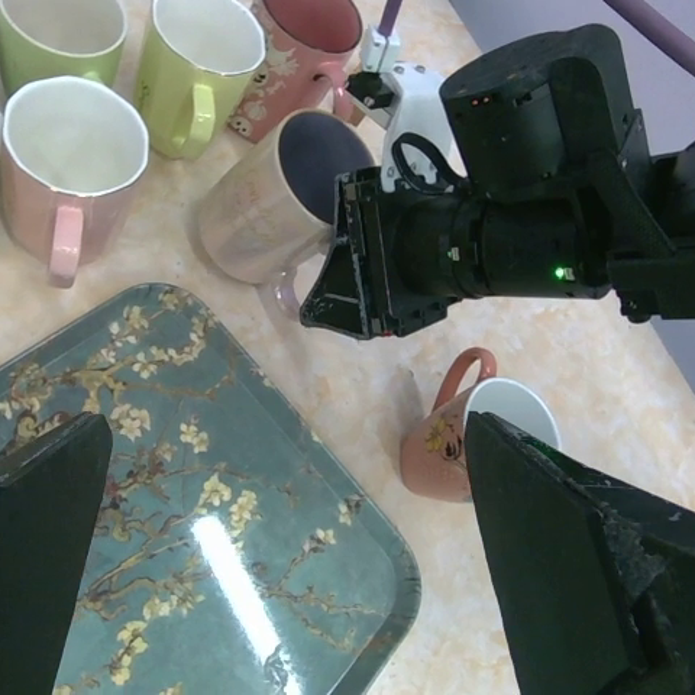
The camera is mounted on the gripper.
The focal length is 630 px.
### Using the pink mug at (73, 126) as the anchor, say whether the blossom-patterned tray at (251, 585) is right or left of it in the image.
right

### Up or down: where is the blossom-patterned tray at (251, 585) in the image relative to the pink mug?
down

